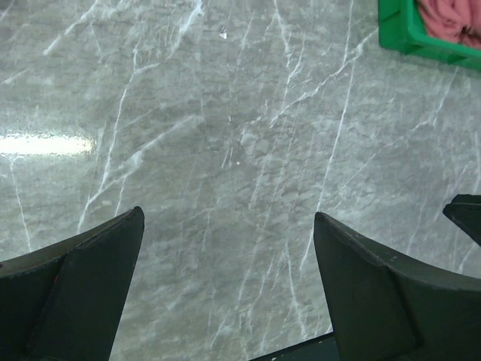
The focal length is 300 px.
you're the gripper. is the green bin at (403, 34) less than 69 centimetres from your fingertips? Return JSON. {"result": true}
